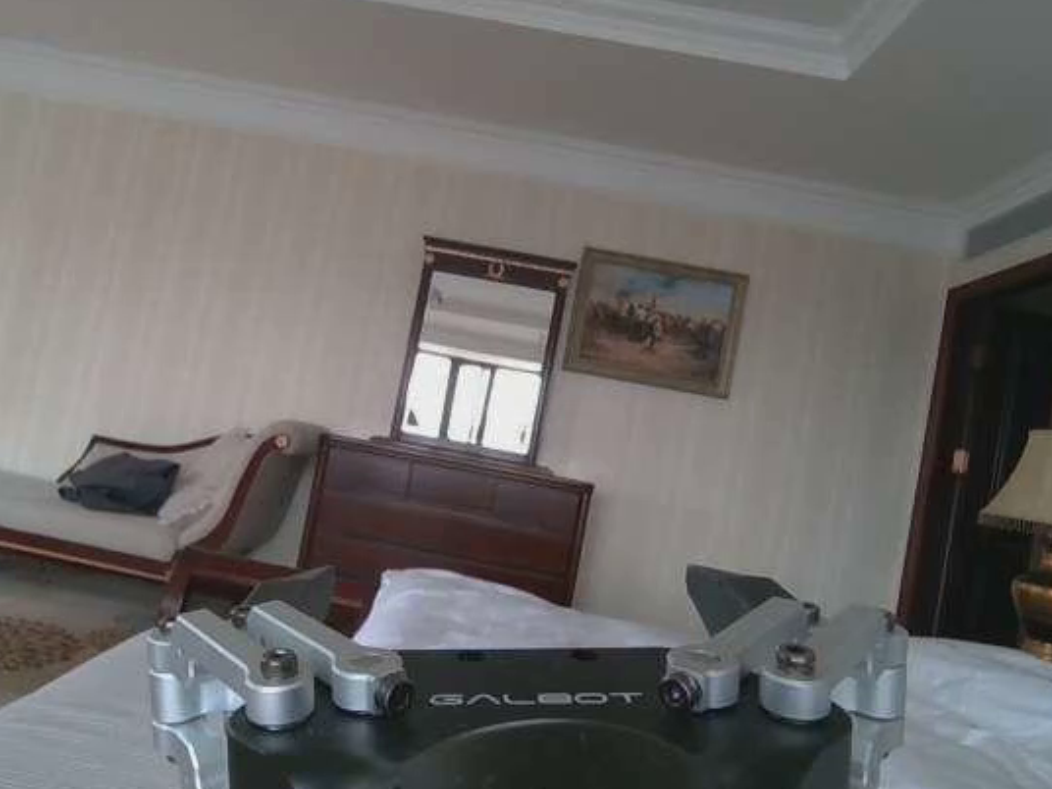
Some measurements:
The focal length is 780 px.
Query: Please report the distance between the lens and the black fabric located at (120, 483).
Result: About 317.2 cm.
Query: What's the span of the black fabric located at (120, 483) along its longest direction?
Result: I make the black fabric located at (120, 483) about 43.2 cm.
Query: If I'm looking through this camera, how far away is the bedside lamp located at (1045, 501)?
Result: It's about 229.9 cm away.
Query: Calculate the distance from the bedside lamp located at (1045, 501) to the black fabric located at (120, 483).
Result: My estimate is 327.8 cm.
